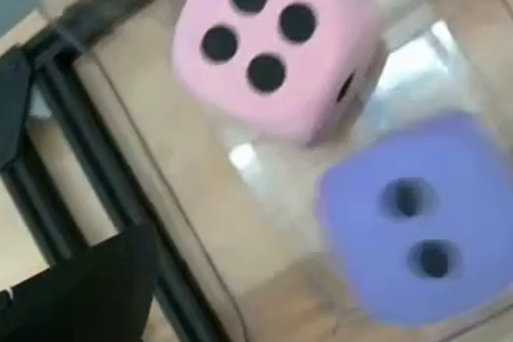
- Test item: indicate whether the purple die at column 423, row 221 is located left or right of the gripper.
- Right, I think.
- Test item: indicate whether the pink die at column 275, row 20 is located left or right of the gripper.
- Left, I think.
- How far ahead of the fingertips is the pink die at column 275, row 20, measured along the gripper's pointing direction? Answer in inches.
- 5.0 inches.
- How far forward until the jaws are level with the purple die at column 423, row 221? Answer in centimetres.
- Roughly 8.9 centimetres ahead of the tips.
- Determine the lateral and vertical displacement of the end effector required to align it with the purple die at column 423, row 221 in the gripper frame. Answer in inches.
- Move the gripper 1.6 inches right and 1.5 inches down.
